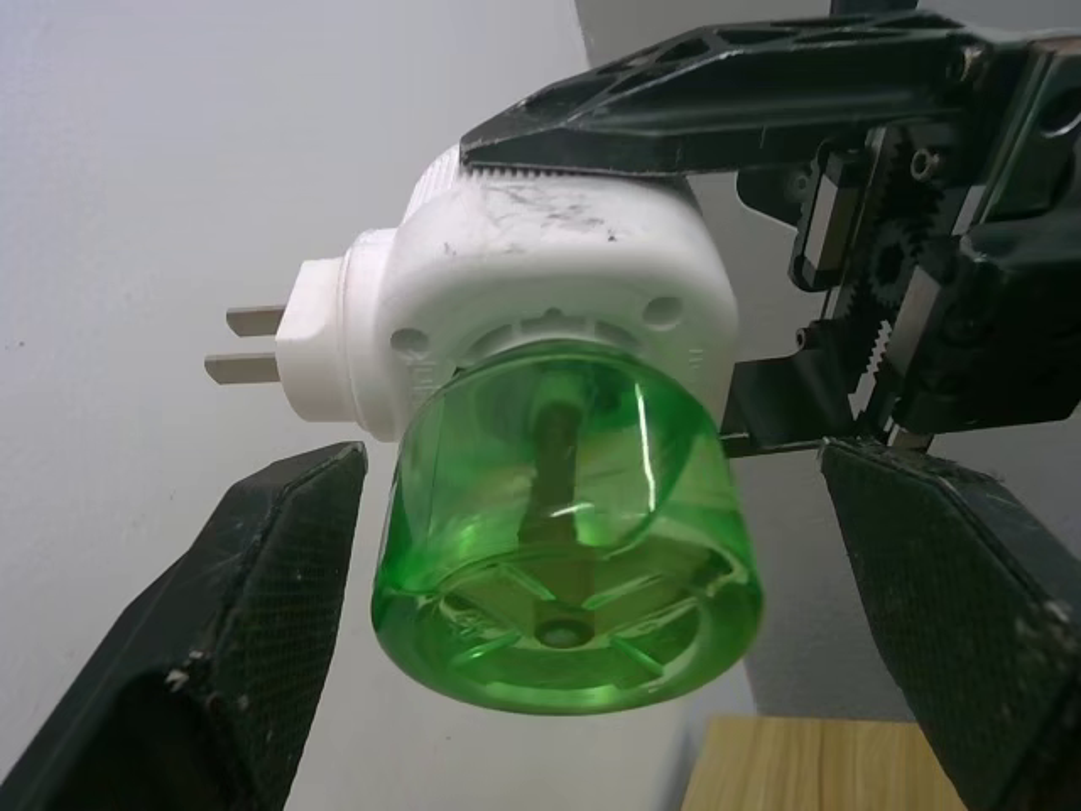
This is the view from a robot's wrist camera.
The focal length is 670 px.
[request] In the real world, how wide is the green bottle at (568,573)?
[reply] 4.1cm
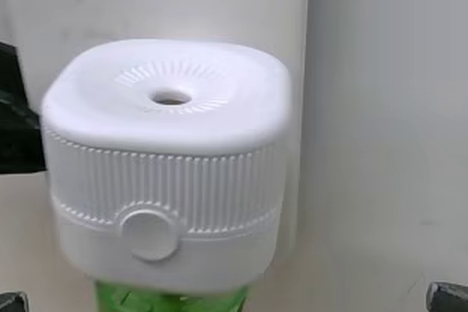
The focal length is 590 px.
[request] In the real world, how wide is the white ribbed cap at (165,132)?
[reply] 5.0cm
